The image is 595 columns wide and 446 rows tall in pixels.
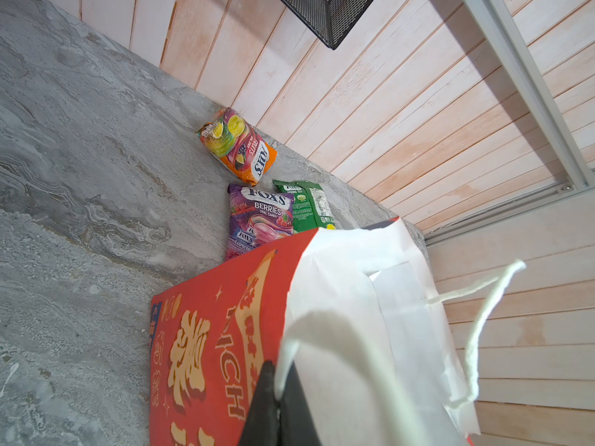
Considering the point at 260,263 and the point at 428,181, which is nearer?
the point at 260,263

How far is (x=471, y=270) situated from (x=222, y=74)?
85.1 centimetres

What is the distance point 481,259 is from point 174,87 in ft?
3.01

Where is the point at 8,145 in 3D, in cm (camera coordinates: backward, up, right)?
(-26.8, 8.5, -33.7)

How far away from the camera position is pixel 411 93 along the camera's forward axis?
1.668 feet

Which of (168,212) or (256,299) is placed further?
(168,212)

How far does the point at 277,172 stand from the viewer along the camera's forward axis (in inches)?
21.33

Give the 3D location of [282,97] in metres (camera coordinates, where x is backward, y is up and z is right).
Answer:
(-0.501, 0.232, -0.031)

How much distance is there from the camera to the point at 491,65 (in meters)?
0.47

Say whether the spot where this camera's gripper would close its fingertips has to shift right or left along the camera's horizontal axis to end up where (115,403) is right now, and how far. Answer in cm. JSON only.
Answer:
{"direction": "left", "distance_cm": 18.5}

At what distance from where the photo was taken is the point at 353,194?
0.70 metres

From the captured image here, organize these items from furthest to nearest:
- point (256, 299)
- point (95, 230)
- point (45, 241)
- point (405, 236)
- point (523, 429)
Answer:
point (523, 429), point (95, 230), point (45, 241), point (405, 236), point (256, 299)

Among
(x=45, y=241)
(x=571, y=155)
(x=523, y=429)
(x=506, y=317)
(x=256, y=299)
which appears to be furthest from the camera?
(x=506, y=317)

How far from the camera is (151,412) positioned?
238mm

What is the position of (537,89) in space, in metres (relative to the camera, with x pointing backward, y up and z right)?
(-0.451, 0.205, 0.393)

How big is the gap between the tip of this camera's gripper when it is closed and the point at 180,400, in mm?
125

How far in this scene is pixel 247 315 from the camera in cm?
11.6

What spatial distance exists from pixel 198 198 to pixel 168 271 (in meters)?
0.12

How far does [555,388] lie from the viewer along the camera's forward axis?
610 millimetres

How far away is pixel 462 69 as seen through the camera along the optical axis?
476 millimetres

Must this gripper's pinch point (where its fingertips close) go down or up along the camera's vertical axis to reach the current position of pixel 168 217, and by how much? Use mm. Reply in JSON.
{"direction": "up", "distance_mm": 60}

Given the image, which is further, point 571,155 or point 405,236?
point 571,155

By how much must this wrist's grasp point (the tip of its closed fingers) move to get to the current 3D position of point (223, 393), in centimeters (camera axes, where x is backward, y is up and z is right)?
(-2.8, -2.6, -2.9)

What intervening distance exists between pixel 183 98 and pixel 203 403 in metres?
0.47

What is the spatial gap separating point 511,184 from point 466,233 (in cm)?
18.7

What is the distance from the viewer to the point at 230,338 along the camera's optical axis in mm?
124

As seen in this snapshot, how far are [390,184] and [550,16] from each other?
375 millimetres
